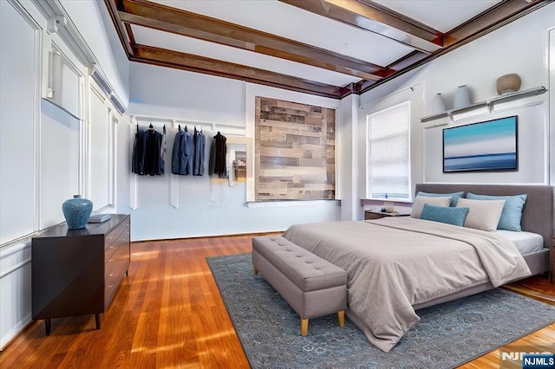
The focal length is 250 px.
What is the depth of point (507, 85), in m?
2.916
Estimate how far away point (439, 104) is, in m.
3.740
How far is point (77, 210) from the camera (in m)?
1.915
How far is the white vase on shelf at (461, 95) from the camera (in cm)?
341.9
